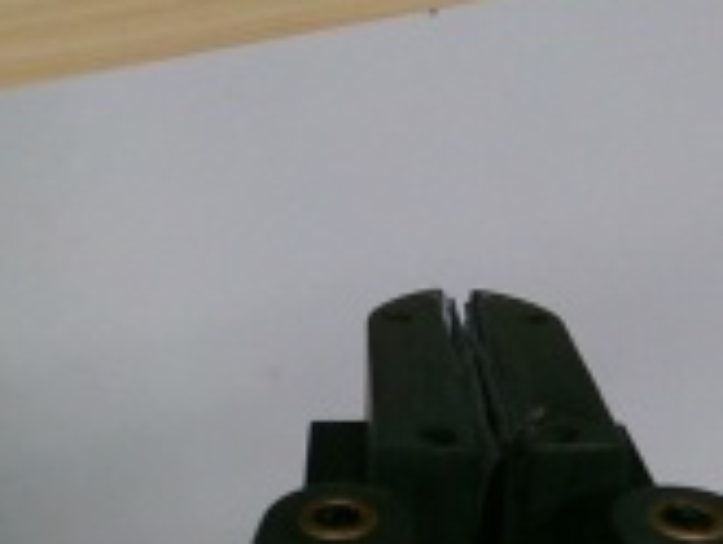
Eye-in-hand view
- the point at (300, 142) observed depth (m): 0.272
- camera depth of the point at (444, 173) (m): 0.268
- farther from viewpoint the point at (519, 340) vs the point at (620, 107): point at (620, 107)
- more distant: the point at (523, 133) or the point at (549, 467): point at (523, 133)
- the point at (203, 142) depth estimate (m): 0.272
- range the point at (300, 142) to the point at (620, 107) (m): 0.094
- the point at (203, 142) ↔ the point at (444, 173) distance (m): 0.068
